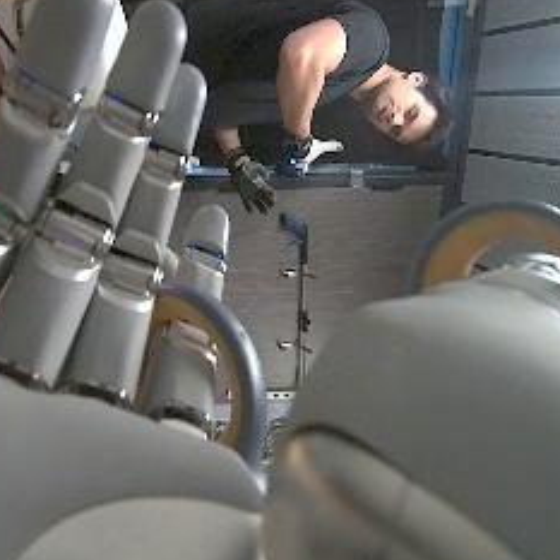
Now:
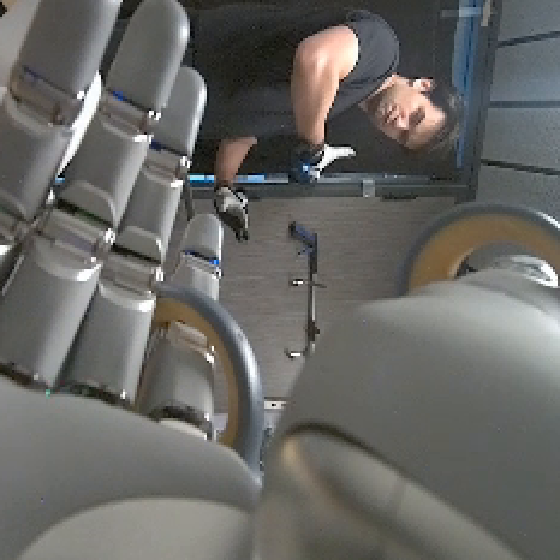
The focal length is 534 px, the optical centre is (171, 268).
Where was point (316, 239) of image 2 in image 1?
[306, 229]
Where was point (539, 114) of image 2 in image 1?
[526, 102]
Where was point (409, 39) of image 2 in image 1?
[397, 30]
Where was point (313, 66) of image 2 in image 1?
[299, 60]
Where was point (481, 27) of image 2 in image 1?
[467, 17]
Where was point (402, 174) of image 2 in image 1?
[389, 164]
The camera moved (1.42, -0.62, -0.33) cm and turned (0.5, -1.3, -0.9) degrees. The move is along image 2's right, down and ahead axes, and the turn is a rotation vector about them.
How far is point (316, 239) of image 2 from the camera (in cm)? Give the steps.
In image 1: (306, 229)
Lens distortion: small
Corrected for the turn = (306, 229) rotated by (-0.5, 1.3, 0.9) degrees = (319, 236)
Parallax in x = 319 − 316 = 3 px, too small to triangulate
Depth by eye ≈ 208.7 cm
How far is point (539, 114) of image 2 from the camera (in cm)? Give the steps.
In image 1: (526, 102)
Lens distortion: small, but non-square pixels can throw off triangulation
Depth by eye ≈ 176.1 cm
